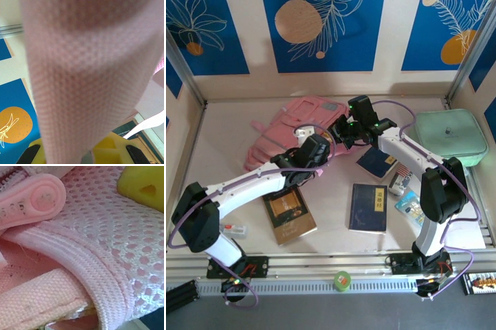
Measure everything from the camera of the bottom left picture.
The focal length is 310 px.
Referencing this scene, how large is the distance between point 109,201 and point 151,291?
3.2 centimetres

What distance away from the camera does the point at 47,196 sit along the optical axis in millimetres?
88

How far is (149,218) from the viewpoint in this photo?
0.292 feet

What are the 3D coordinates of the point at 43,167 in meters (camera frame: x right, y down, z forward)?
(-0.012, -0.025, 0.095)

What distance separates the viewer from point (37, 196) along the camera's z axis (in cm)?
8.7

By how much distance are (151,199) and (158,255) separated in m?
0.019

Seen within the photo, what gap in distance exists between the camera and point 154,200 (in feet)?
0.295

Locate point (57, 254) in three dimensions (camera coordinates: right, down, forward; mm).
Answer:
(-6, 2, 79)

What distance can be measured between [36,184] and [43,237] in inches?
0.60

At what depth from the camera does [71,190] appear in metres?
0.102

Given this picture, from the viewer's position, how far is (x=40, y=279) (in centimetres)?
7.4

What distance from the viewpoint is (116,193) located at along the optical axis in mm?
98

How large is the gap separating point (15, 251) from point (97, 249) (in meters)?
0.026

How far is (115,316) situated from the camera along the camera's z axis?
2.83 inches

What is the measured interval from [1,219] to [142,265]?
0.130 feet

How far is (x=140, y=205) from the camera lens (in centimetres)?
9.4

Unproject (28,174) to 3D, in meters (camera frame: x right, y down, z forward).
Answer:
(-0.016, -0.023, 0.093)

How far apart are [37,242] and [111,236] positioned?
2.0 centimetres
